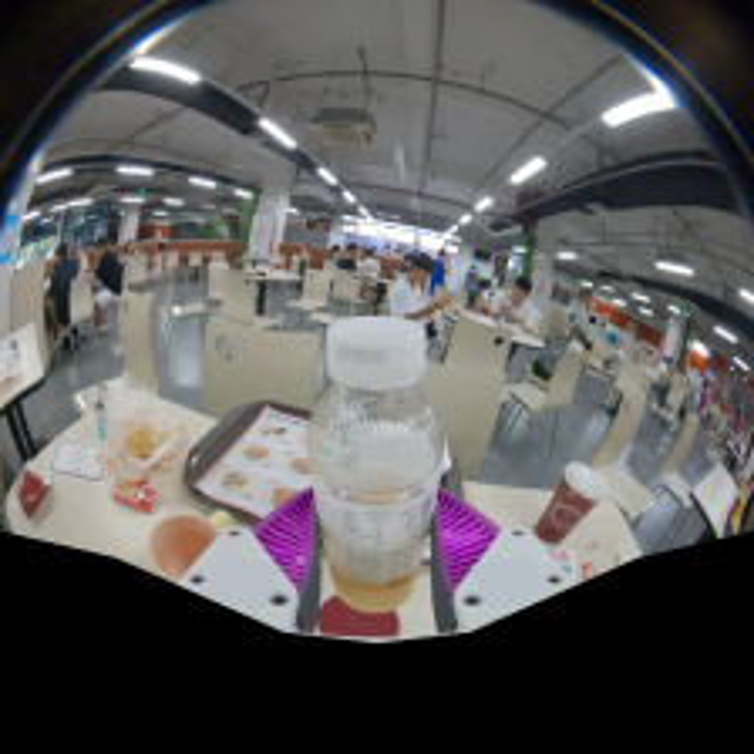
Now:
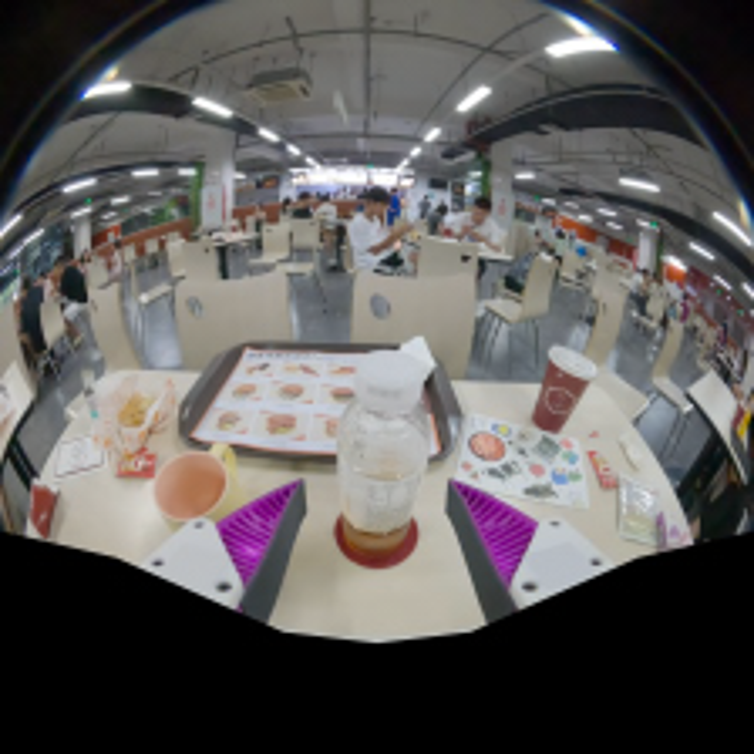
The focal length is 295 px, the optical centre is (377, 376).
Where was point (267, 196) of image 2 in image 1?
[316, 238]
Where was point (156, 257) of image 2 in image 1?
[197, 271]
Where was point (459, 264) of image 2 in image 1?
[492, 347]
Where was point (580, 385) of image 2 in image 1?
[588, 505]
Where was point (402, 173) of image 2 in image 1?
[449, 239]
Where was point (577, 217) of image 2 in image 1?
[611, 301]
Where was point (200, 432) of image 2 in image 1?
[204, 484]
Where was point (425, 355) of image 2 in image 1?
[443, 452]
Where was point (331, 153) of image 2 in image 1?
[384, 207]
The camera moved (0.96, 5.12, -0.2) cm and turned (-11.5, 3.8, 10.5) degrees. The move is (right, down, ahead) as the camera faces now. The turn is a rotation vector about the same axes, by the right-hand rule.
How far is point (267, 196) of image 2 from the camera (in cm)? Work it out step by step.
Match in image 1: (316, 238)
Lens distortion: too large to triangulate
Depth ≈ 620.1 cm
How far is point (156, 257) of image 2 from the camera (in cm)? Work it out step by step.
Match in image 1: (197, 271)
Lens distortion: too large to triangulate
Depth ≈ 491.9 cm
